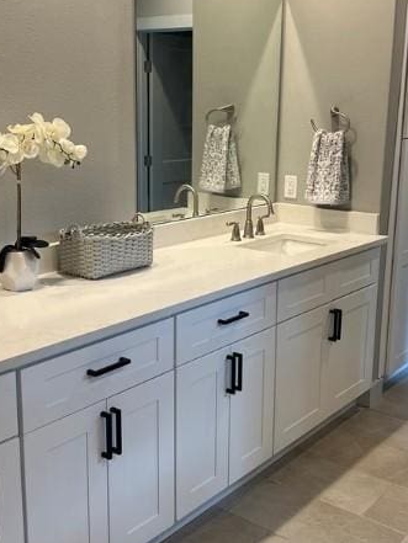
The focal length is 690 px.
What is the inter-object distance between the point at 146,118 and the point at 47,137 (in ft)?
2.21

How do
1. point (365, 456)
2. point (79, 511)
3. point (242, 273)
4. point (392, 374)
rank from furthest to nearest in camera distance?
point (392, 374), point (365, 456), point (242, 273), point (79, 511)

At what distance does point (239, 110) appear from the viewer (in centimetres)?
323

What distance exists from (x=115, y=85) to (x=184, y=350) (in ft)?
3.45

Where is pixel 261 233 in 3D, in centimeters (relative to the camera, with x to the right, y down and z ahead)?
(27, -18, 320)

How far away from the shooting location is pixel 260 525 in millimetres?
2469

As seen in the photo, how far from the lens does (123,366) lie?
6.41 feet

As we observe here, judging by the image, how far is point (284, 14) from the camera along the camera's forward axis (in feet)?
11.0

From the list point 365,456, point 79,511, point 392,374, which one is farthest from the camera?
point 392,374

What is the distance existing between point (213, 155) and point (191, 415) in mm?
1335

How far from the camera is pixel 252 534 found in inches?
94.9

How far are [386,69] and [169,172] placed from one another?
111 centimetres

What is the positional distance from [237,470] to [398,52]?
1973 millimetres

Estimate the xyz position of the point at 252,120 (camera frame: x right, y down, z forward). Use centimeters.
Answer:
(23, -73, 331)

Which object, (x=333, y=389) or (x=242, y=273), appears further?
(x=333, y=389)

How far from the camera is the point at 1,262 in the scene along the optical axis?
215 centimetres

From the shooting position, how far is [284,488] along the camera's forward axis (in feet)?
8.87

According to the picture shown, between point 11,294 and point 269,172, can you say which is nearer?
point 11,294

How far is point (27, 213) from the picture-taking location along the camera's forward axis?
2.34 meters

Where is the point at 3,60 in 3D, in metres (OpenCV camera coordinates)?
(-0.63, -0.67, 2.17)

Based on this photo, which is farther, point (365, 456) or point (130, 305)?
point (365, 456)

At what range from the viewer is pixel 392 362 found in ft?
11.7

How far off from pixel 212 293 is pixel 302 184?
143 cm
